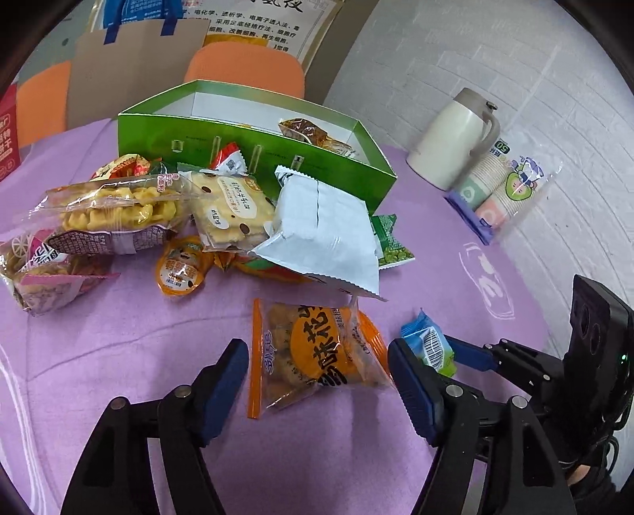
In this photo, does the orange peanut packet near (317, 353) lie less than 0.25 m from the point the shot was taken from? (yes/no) Yes
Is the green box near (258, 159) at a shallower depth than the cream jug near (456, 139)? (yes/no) Yes
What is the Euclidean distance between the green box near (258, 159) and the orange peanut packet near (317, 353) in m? About 0.163 m
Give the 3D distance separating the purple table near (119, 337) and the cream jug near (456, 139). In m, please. About 0.602 m
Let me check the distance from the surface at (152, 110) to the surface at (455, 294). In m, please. About 0.410 m
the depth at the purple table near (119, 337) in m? About 0.103 m
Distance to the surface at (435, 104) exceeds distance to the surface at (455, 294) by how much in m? About 0.247 m
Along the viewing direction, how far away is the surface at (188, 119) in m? About 0.147 m
